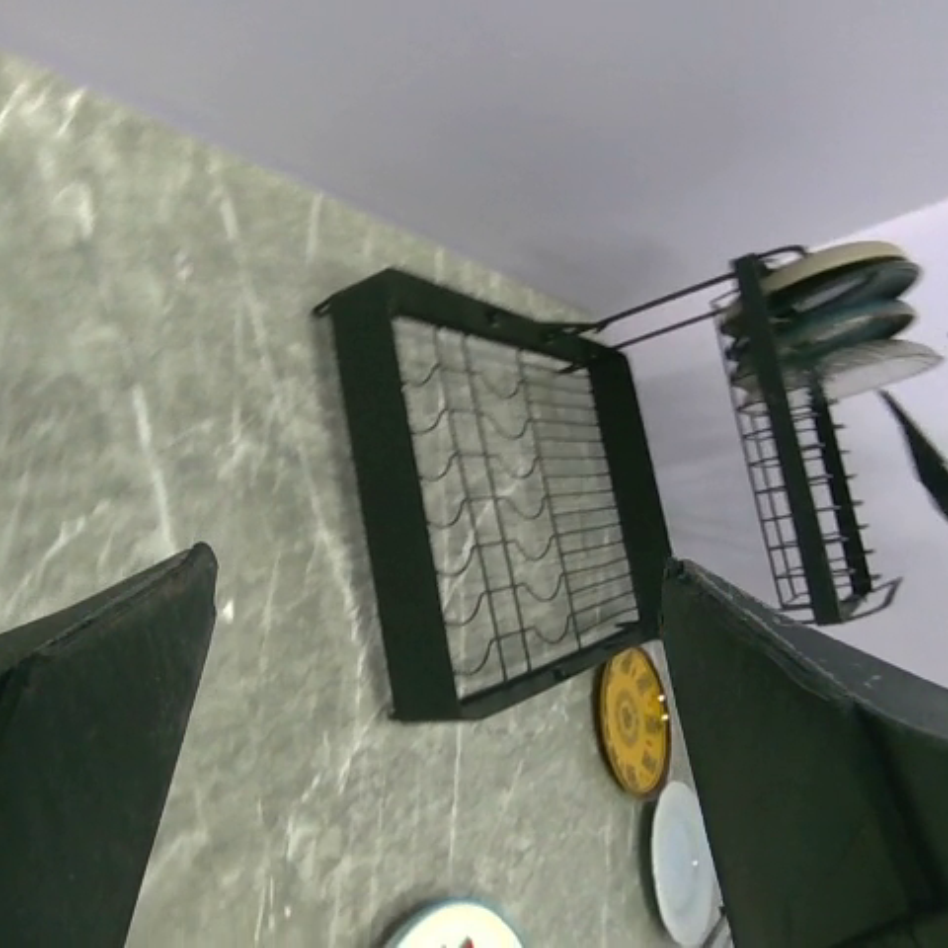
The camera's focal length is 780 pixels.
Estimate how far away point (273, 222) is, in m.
0.52
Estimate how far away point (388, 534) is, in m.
0.47
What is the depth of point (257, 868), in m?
0.39
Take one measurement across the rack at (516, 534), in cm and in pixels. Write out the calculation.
Physical size ~ 29.2 cm
Edges: (467, 297), (542, 689)
Size in pixels = sqrt((542 - 467)**2 + (689 - 297)**2) = 399 px
